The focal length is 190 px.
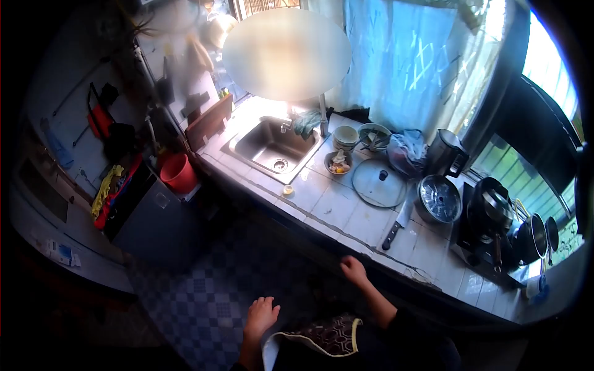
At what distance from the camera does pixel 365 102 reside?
94.6 centimetres

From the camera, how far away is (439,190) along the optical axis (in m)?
0.690

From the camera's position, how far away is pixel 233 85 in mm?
1207

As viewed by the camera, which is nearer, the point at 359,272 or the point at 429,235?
the point at 359,272

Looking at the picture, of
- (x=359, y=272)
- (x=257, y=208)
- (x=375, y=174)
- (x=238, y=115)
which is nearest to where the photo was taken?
(x=359, y=272)

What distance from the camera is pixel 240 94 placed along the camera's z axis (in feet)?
4.203

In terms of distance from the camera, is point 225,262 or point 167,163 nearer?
point 167,163

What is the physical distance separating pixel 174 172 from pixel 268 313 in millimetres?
940

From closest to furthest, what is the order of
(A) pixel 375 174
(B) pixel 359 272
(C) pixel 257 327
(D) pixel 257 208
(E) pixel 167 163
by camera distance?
(C) pixel 257 327 < (B) pixel 359 272 < (A) pixel 375 174 < (E) pixel 167 163 < (D) pixel 257 208

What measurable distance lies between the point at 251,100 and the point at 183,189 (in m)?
0.791

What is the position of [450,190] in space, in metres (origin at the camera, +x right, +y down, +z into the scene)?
(0.691, -0.001, 0.681)

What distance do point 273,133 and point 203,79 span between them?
597 millimetres

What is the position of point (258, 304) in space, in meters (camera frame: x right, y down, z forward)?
(-0.116, 0.311, 0.448)

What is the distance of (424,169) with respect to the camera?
73.8cm

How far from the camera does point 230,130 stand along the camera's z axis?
1128mm

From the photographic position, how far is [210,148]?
3.452 feet

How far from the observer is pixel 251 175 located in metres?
0.912

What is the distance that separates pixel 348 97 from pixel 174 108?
95.1 centimetres

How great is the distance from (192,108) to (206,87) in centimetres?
14.6

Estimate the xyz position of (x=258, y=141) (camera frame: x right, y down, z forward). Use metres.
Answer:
(-0.271, -0.320, 1.190)

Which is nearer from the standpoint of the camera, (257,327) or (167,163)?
(257,327)

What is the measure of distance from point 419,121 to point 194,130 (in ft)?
3.855

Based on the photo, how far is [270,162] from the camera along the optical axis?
1.214 meters
